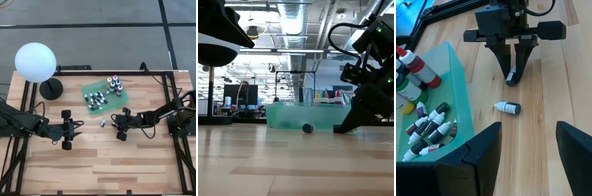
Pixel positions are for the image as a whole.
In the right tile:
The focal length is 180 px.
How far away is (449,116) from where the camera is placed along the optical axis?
0.366 m

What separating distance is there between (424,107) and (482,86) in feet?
0.437

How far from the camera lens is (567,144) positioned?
0.085 metres

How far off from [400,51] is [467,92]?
0.151 meters

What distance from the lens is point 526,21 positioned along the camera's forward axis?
30.5 centimetres

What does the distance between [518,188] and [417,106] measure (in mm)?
301

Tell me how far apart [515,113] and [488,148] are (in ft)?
0.724

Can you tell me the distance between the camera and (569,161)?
0.083 m

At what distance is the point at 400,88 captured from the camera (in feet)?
1.238

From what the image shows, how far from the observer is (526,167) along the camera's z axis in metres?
0.247

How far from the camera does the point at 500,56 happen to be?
0.325 metres

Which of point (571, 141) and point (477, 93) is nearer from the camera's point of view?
point (571, 141)

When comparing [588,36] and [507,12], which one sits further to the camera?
[588,36]

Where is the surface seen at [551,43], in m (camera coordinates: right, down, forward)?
(0.120, -0.116, 0.363)

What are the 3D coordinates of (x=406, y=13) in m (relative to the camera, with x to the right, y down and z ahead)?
(-1.563, -1.518, 3.369)

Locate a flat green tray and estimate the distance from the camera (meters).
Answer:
[456, 82], 0.339 meters

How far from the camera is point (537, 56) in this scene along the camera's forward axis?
14.07 inches

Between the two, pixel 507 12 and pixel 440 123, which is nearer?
pixel 507 12
